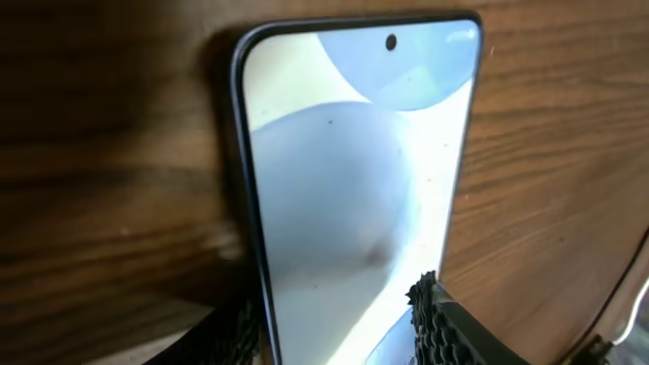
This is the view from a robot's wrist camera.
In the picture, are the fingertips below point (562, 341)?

no

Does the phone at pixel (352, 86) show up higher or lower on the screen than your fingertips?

higher

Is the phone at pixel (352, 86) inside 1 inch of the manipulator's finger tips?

no

